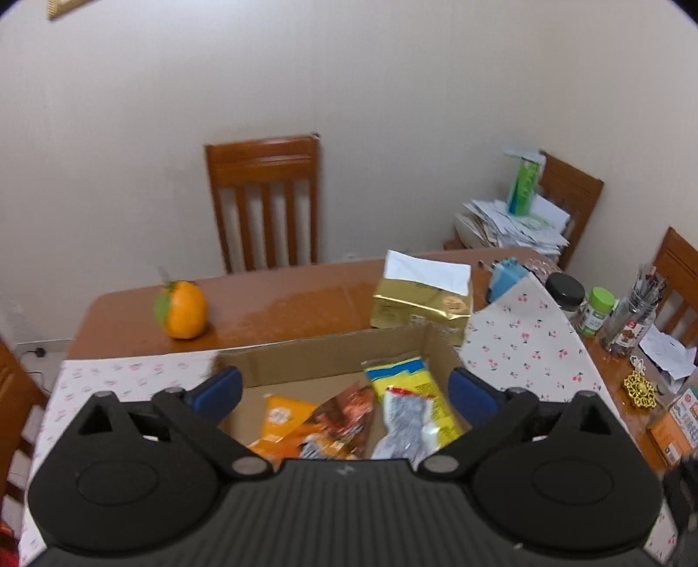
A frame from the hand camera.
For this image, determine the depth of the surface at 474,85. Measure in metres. It's 1.015 m away.
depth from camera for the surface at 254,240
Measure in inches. I'd estimate 45.7 in.
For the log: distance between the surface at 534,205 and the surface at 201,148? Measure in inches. About 53.0 in, straight-line.
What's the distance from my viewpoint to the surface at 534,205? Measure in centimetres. I'd estimate 120.8 cm.
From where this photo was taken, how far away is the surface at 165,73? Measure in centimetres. Estimated at 76.2 cm.
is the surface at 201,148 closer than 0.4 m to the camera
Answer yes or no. No.
